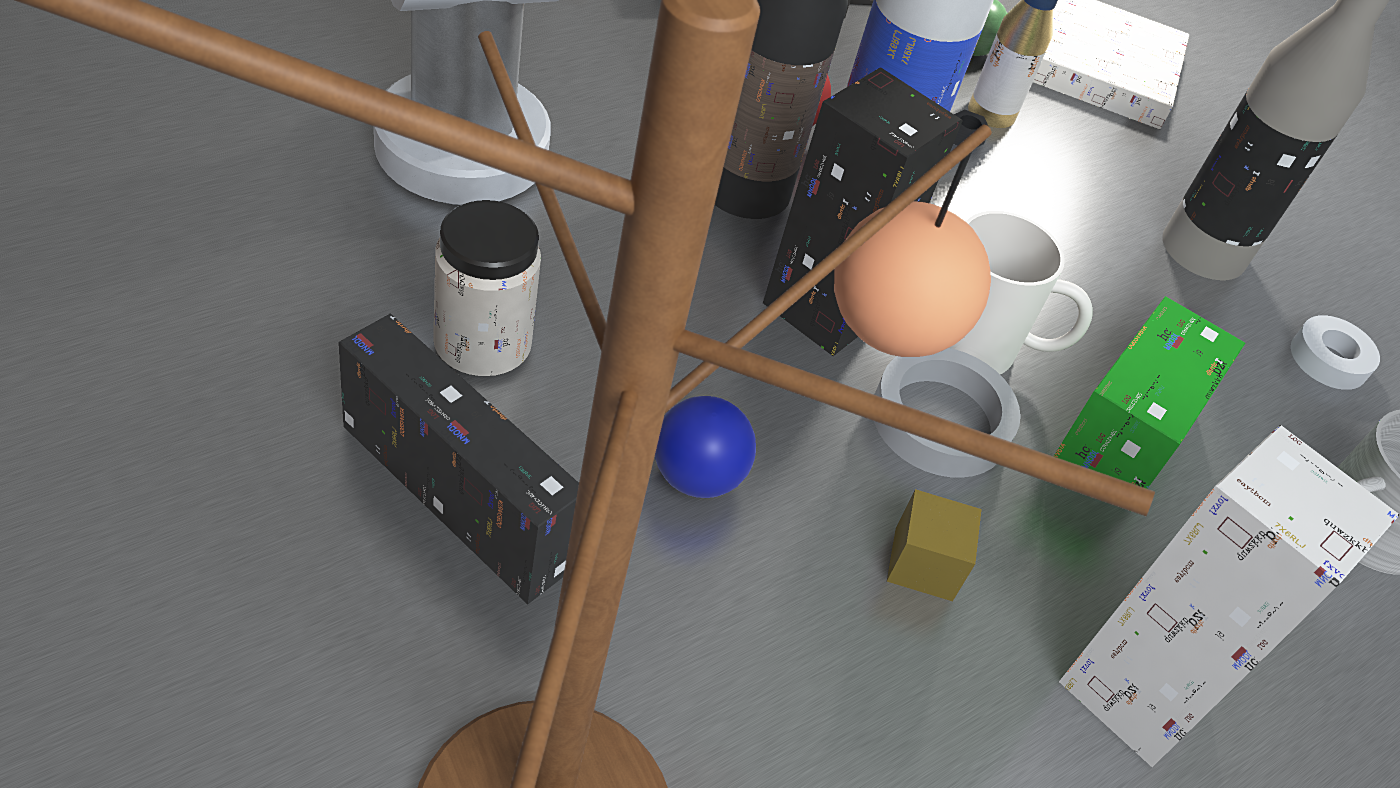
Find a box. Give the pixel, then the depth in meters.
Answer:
[1113, 60], 1.243 meters

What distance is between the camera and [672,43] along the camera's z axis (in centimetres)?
30.8

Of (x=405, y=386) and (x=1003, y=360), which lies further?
(x=1003, y=360)

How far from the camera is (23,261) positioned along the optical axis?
88.3 cm

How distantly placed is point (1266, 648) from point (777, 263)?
0.431 metres

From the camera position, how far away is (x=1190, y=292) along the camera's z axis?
1079 millimetres

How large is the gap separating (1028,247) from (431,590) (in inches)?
19.71

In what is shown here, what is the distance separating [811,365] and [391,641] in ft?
1.213

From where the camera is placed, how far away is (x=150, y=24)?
28.8 cm

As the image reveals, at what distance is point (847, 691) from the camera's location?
2.549ft

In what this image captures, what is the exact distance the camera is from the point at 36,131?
967 mm

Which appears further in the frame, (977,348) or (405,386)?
(977,348)

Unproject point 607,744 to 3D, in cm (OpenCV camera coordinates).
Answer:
(-5.1, 19.5, 71.3)

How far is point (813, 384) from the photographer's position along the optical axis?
0.374 metres

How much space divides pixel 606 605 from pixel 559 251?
0.524 m

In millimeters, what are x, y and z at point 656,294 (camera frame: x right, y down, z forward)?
(-12, -29, 367)

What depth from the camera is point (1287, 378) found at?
1030 millimetres

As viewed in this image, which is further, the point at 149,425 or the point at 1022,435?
the point at 1022,435
